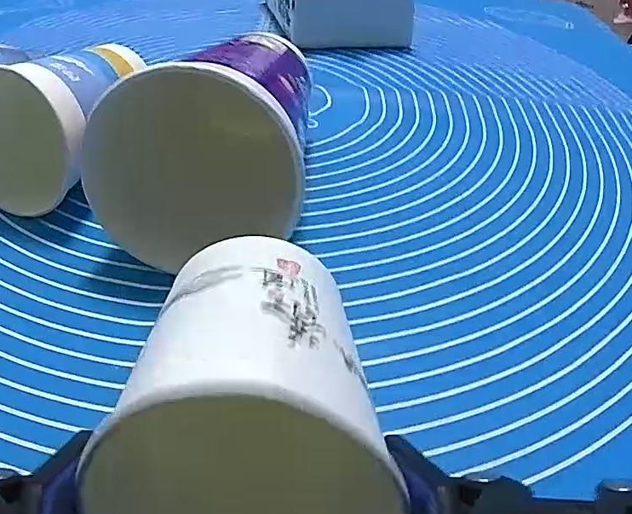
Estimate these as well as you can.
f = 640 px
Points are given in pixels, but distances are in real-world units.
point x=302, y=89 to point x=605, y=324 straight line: 159mm
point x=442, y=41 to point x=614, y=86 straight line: 140mm
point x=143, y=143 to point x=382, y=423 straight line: 121mm
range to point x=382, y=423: 187mm
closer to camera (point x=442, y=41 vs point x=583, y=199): point x=583, y=199
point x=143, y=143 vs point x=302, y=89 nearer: point x=143, y=143
